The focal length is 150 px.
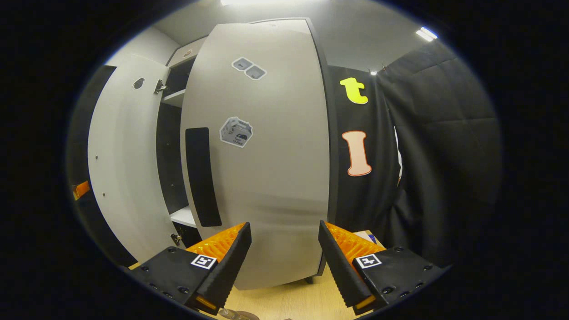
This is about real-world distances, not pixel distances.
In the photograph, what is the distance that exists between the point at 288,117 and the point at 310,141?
0.063 m

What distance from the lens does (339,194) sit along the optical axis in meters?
0.820

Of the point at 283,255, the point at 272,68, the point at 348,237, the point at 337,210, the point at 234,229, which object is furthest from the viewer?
the point at 337,210

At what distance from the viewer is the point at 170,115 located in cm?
39.0

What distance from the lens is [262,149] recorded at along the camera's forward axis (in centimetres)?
25.5

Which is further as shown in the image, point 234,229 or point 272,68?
point 272,68

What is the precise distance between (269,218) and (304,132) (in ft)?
0.674

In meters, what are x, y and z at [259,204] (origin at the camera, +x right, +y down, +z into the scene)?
(-0.050, 0.098, 0.266)

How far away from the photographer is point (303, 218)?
272mm

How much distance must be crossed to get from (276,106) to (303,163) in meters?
0.129

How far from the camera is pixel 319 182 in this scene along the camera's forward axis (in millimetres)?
264

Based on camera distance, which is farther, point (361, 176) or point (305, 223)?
point (361, 176)

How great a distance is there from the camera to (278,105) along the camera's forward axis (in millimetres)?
247

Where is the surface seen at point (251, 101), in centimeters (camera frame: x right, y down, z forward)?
(-6.1, -12.3, 24.3)

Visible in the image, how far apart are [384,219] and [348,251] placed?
1099 millimetres

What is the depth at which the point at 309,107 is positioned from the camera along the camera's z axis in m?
0.249

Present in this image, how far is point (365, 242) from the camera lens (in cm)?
8.5
